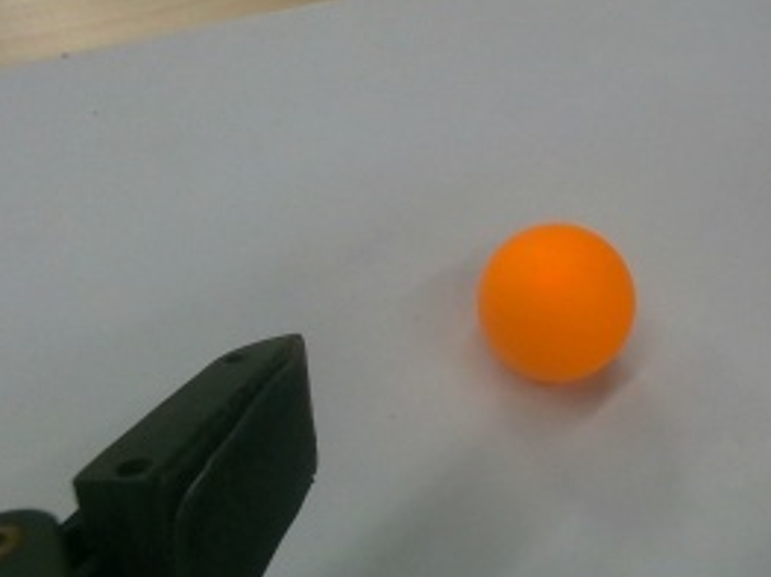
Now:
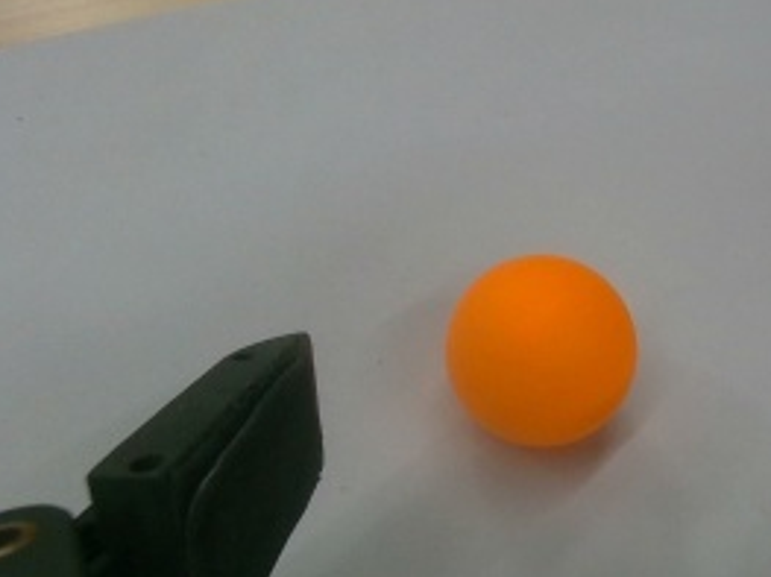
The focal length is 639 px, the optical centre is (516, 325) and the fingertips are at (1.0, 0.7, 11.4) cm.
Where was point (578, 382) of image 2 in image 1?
[589, 323]
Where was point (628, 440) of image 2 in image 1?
[628, 383]
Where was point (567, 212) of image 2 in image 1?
[571, 201]
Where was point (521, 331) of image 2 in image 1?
[542, 283]
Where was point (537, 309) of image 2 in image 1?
[555, 265]
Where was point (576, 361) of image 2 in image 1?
[587, 306]
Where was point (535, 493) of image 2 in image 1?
[549, 422]
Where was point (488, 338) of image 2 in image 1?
[513, 293]
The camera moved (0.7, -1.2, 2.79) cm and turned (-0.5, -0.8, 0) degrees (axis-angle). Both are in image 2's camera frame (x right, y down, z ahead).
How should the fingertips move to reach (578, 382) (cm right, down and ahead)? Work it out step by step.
Match in image 1: (589, 323)
Lens distortion: small
Without the rotation = (589, 323) rotated by (0.5, 0.8, 0) degrees = (598, 317)
Shift in y = 317 − 382 = -65 px
Pixels from centre = 317 − 325 = -8 px
Depth = (focal length × move down − pixels from centre × move ahead) / shift = (639 × (-1.2) − (-8) × 2.79) / (-65) = (-766.8 − (-22.32)) / (-65) = -744.48 / (-65) = 11.5 cm
Right of the camera = (x − centre x) × depth / focal length = (578 − 516) × 11.5 / 639 = 1.1 cm
Down from the camera = (y − centre y) × depth / focal length = (382 − 325) × 11.5 / 639 = 1.0 cm
From the fingertips = (right, down, depth) − fingertips = (1.1, 1.0, 11.5) − (1.0, 0.7, 11.4) = (0.1, 0.3, 0.1) cm
Would closing now pinch that exact spot? yes
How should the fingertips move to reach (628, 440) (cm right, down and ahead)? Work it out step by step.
Match in image 1: (628, 383)
Lens distortion: small
Without the rotation = (628, 383) rotated by (0.5, 0.8, 0) degrees = (637, 378)
Shift in y = 378 − 440 = -62 px
Pixels from centre = 378 − 325 = 53 px
Depth = (focal length × move down − pixels from centre × move ahead) / shift = (639 × (-1.2) − 53 × 2.79) / (-62) = (-766.8 − 147.87) / (-62) = -914.67 / (-62) = 14.8 cm
Right of the camera = (x − centre x) × depth / focal length = (628 − 516) × 14.8 / 639 = 2.6 cm
Down from the camera = (y − centre y) × depth / focal length = (440 − 325) × 14.8 / 639 = 2.7 cm
From the fingertips = (right, down, depth) − fingertips = (2.6, 2.7, 14.8) − (1.0, 0.7, 11.4) = (1.6, 2.0, 3.4) cm
Would closing now pinch that exact spot? no
